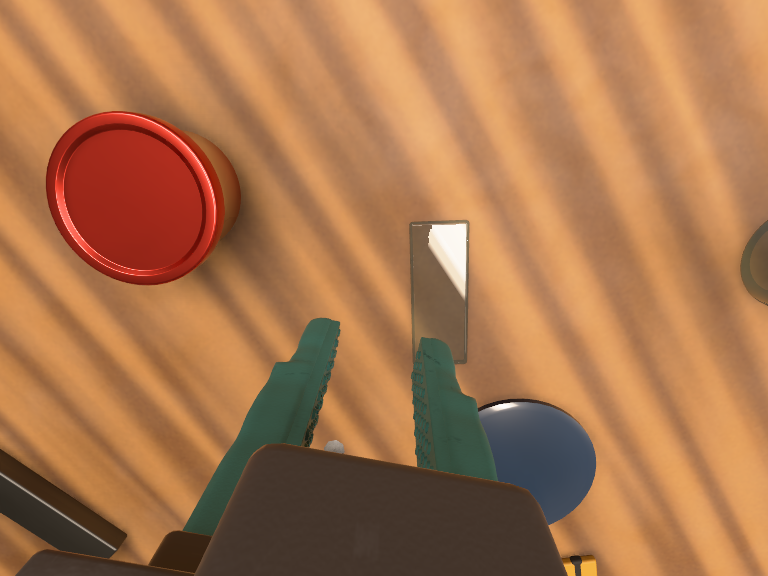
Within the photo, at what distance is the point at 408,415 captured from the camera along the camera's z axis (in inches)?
11.03

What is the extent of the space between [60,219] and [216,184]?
70mm

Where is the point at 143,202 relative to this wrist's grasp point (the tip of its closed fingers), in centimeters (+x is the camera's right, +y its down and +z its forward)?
(-10.1, -5.9, 2.8)

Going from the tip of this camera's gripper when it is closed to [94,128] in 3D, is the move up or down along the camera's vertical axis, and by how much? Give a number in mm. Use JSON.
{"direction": "up", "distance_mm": 88}

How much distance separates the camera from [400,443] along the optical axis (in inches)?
11.29

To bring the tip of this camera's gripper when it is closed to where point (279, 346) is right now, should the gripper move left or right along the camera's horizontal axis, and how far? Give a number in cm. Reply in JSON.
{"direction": "left", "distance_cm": 5.9}

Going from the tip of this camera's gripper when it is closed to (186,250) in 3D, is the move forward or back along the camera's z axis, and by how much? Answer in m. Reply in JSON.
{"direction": "forward", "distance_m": 0.034}

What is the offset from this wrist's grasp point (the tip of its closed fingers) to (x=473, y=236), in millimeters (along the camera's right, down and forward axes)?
(51, -50, 77)

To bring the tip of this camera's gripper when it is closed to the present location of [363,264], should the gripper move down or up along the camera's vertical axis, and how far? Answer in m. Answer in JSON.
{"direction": "up", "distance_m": 0.036}

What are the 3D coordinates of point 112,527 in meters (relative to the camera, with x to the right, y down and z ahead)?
(-0.188, 0.166, 0.312)

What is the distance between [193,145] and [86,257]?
2.81 inches

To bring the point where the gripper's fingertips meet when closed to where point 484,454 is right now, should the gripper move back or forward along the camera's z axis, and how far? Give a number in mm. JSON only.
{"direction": "back", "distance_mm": 63}

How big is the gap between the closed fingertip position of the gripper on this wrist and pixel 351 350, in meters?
0.10

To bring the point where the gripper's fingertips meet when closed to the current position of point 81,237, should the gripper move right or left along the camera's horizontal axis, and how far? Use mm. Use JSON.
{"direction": "left", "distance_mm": 132}

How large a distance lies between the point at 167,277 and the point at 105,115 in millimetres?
70

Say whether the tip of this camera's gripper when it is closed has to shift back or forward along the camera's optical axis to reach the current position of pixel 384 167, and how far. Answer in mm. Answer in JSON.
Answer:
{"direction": "forward", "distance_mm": 67}

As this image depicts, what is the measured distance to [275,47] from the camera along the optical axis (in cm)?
21.9

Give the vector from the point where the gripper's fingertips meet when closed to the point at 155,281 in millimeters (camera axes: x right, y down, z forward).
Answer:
(-101, -25, 37)

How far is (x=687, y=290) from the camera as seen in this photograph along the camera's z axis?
0.25m

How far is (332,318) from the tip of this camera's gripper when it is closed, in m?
0.10
